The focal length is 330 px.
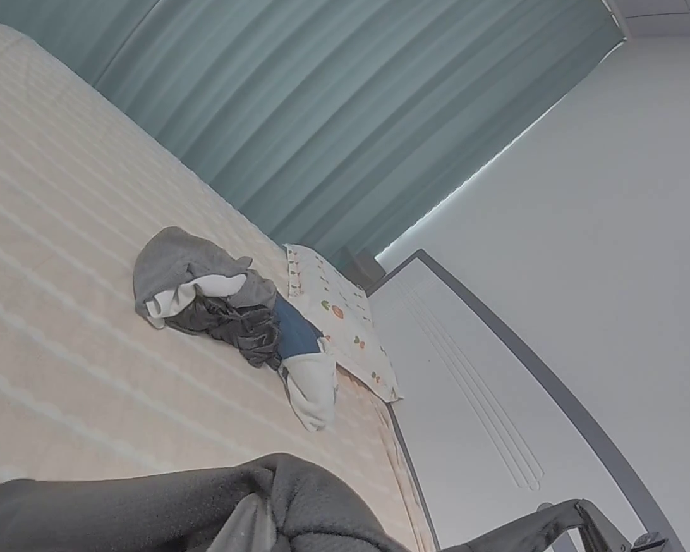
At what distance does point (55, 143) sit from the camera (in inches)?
20.95

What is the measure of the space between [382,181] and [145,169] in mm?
1208

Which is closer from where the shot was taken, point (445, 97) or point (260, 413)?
point (260, 413)

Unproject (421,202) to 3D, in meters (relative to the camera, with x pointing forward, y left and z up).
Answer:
(1.831, -0.425, 0.409)

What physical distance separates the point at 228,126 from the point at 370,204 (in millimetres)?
826

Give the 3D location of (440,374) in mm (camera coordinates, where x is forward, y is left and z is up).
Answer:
(962, -295, -286)

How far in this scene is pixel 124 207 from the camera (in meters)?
0.596

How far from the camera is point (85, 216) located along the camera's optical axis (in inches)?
18.33

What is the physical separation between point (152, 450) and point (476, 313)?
0.993 m

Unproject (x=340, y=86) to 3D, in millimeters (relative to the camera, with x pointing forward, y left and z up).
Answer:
(1521, -3, 920)

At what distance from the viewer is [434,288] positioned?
128.6cm

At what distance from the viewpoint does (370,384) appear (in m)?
0.980

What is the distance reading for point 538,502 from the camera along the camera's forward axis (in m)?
0.532

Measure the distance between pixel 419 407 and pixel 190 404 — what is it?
0.718 m

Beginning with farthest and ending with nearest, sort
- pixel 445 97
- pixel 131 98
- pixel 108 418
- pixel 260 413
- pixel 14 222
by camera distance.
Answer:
1. pixel 445 97
2. pixel 131 98
3. pixel 260 413
4. pixel 14 222
5. pixel 108 418

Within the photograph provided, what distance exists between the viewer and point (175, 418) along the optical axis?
1.139ft

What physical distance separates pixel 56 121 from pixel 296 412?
906mm

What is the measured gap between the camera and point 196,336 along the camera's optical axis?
50.9cm

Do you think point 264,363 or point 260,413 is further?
point 264,363

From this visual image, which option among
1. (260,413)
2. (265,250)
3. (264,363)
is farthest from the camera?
(265,250)

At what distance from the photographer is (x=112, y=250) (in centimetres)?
47.0

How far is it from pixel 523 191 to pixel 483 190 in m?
0.258

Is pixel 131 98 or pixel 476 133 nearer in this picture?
pixel 131 98
